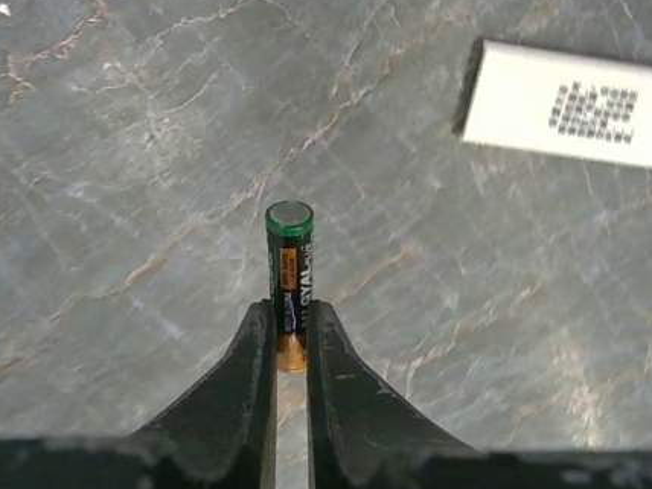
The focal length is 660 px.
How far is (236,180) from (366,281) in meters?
0.053

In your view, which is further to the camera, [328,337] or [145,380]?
[145,380]

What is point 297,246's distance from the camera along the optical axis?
0.404 feet

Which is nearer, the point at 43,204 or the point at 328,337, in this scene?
the point at 328,337

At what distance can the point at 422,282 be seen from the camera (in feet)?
0.709

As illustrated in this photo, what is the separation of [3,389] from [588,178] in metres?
0.203

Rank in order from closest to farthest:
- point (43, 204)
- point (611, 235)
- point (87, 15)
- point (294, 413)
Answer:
1. point (294, 413)
2. point (87, 15)
3. point (43, 204)
4. point (611, 235)

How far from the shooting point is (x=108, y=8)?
17.2cm

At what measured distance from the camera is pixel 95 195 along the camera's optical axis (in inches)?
7.60

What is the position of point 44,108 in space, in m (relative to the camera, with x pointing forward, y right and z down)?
(0.181, -0.079, -0.038)

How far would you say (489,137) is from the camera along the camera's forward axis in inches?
7.56

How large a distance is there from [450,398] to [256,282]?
83mm

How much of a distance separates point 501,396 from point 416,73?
0.121 metres

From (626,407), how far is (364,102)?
0.153 meters

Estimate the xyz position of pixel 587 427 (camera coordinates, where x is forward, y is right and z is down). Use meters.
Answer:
(0.249, 0.097, 0.068)

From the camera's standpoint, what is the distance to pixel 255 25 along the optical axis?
0.177 metres

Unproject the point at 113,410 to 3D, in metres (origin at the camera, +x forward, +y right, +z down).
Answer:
(0.227, -0.074, 0.058)

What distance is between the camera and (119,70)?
0.585 feet

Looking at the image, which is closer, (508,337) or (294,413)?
(294,413)

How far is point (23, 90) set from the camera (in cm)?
17.8

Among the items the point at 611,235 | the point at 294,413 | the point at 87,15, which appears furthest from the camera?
the point at 611,235

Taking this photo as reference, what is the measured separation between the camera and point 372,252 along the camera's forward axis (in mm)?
210

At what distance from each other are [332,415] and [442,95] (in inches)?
4.99
